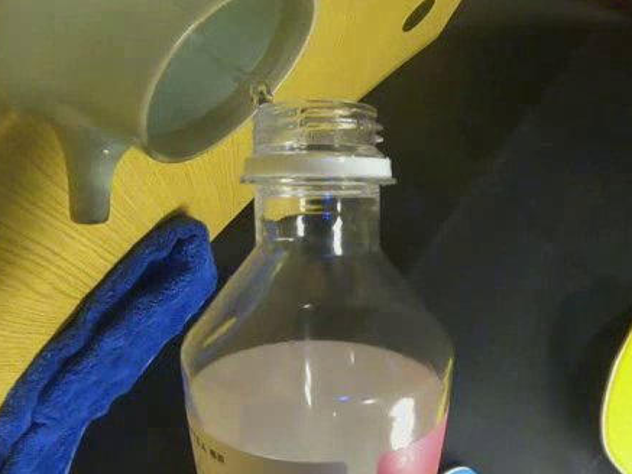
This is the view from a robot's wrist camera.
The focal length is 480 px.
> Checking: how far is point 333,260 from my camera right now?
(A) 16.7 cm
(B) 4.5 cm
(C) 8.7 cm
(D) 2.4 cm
C
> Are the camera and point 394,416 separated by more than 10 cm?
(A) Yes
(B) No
B
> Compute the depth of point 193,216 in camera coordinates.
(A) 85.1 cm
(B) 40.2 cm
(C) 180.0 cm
B
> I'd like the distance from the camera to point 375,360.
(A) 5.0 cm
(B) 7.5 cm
B
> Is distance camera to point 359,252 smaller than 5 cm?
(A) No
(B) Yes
A
